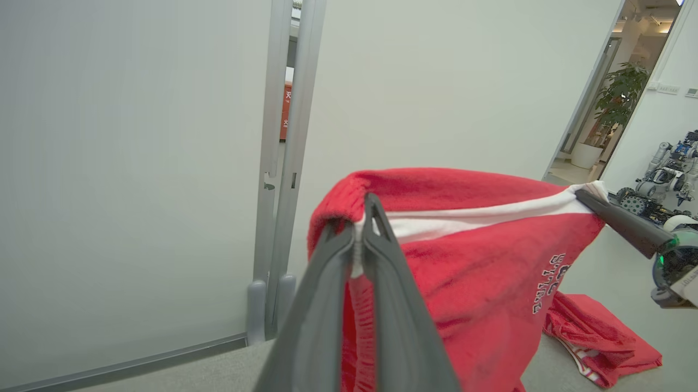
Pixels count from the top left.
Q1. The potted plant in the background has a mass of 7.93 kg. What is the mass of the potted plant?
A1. It is 7.93 kg.

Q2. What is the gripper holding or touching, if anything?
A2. It is gripping a red and white piece of clothing.

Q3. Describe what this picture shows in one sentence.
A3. A red garment with a white stripe is held up in front of pale panels with a metal frame, with more folded red fabric lying behind it and a potted plant in the background.

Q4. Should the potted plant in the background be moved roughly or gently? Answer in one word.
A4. Gently

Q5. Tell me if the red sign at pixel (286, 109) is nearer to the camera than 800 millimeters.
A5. Yep

